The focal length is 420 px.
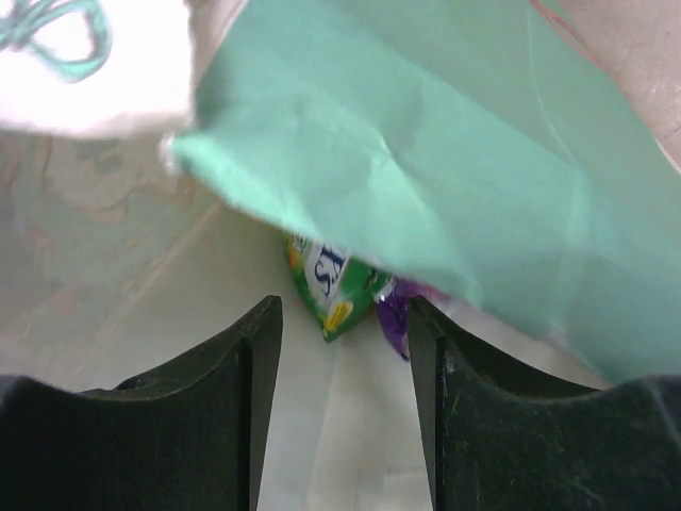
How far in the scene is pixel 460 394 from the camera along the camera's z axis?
81mm

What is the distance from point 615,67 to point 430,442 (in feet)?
0.75

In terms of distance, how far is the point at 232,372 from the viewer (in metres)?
0.09

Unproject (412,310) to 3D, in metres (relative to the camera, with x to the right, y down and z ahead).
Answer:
(0.021, 0.016, 0.136)

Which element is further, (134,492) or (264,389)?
(264,389)

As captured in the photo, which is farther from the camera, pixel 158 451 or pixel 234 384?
pixel 234 384

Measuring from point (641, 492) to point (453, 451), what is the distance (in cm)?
5.3

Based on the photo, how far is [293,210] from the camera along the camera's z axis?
0.470ft

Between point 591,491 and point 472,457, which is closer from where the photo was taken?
point 591,491

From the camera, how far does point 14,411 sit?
3.5 cm

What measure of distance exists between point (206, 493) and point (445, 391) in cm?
5.2

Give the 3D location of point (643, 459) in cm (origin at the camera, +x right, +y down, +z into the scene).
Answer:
(2.6, 1.7, 3.6)

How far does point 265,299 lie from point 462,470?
0.09 m

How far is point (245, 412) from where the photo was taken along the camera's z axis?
0.316 feet

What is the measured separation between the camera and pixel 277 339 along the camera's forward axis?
0.453 feet

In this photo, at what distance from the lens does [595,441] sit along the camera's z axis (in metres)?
0.04

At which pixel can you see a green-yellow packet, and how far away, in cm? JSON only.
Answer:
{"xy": [332, 285], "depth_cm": 20.6}

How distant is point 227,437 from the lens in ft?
0.27
